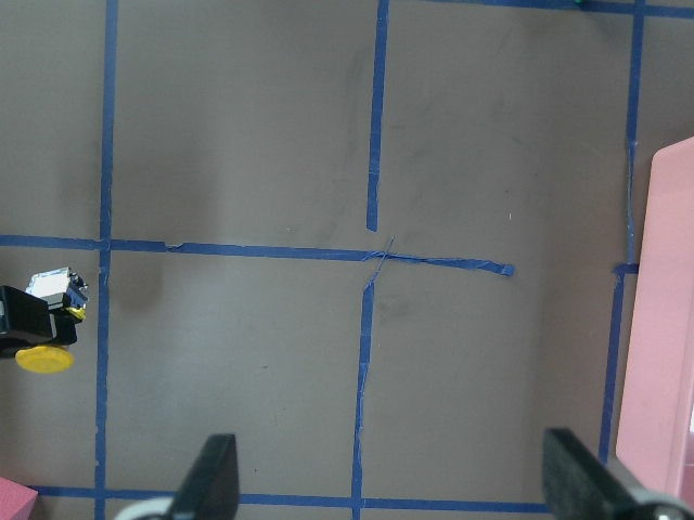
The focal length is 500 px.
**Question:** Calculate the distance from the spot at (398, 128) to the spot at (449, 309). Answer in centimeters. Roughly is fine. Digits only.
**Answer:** 17

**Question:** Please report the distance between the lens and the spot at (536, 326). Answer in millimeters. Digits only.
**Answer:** 472

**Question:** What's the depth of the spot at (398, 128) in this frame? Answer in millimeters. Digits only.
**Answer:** 458

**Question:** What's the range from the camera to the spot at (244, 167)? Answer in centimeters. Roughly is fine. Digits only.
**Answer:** 46

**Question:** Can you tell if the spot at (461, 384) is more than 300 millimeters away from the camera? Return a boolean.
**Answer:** true

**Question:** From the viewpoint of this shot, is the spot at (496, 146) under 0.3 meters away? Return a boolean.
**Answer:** false

